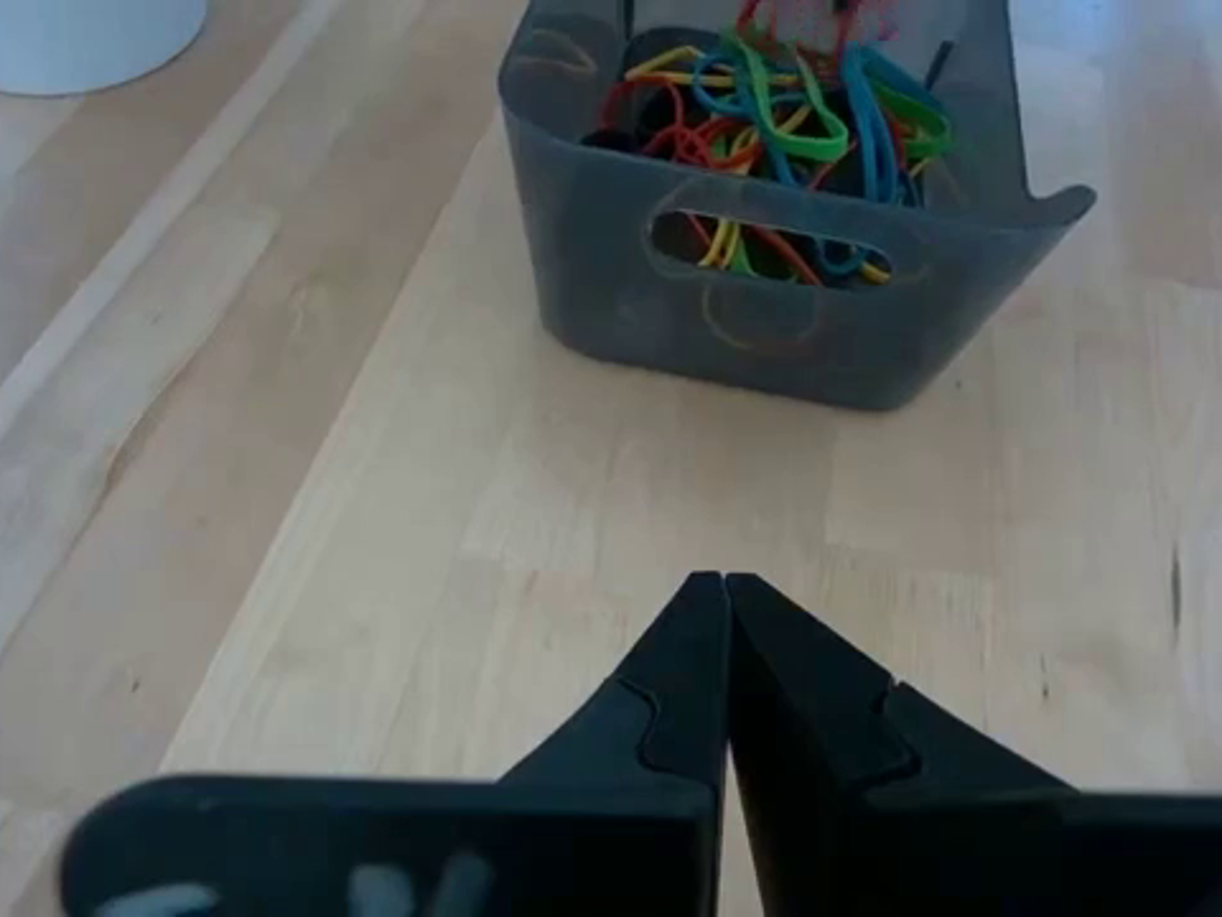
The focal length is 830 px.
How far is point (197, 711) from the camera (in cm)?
18.9
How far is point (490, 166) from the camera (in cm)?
29.1
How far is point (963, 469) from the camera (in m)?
0.239
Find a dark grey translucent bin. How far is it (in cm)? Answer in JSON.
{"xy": [849, 347], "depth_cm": 22.0}
